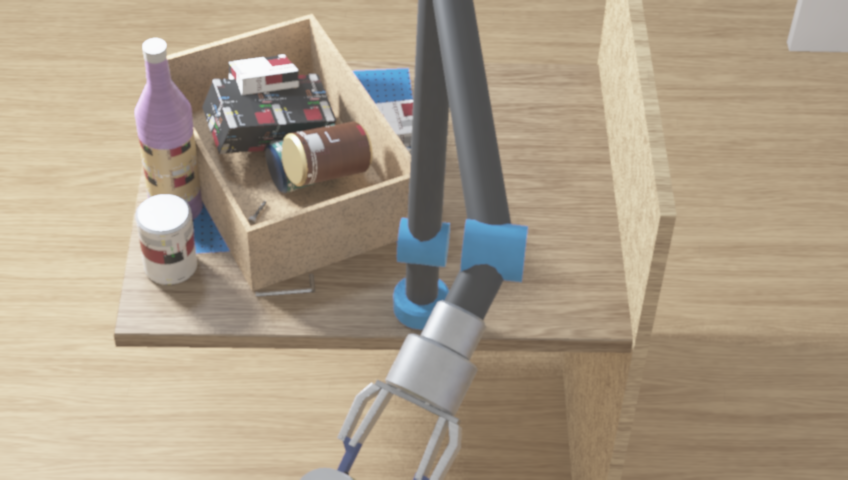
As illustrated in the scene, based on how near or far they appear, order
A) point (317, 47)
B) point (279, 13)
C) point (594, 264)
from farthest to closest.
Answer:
point (279, 13) → point (317, 47) → point (594, 264)

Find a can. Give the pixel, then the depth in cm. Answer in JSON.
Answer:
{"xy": [326, 153], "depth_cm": 211.3}

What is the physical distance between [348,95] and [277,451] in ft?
2.574

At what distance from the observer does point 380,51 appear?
3.514 m

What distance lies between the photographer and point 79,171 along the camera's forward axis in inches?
127.00

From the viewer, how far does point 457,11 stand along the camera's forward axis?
164.1cm

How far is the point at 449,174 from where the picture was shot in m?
2.272

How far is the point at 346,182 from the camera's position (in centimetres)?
225.0

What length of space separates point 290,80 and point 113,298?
3.049ft

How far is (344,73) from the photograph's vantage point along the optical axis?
225.3cm

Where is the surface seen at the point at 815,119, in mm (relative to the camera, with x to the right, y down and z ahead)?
(870, -268, 3394)

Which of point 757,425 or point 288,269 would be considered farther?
point 757,425

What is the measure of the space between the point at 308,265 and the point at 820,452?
3.798 ft

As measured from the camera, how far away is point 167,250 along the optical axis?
6.740 feet

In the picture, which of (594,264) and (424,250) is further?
(594,264)

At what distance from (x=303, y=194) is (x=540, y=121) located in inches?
15.53

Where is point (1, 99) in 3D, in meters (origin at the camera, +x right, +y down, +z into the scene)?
(-0.933, -0.310, 3.372)

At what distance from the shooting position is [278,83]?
2.228m
